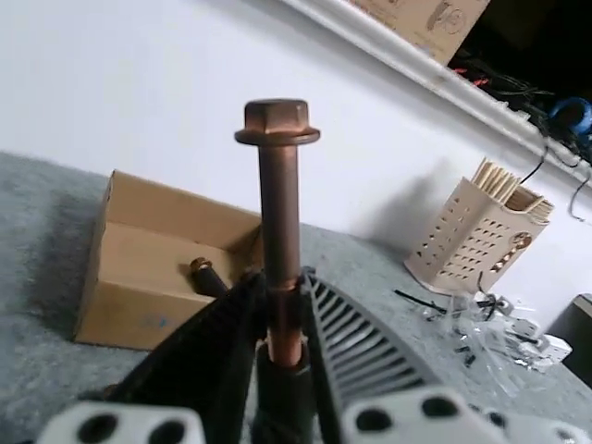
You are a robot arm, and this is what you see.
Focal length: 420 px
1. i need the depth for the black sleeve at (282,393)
12.6 centimeters.
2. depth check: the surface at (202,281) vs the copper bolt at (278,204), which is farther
The surface at (202,281).
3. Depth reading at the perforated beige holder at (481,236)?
58.2 centimeters.
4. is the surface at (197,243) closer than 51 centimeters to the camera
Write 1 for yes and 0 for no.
1
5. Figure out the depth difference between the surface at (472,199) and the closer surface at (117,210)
21.3 centimeters.
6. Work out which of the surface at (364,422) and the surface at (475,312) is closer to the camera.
The surface at (364,422).
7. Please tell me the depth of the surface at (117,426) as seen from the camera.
6.9 centimeters.
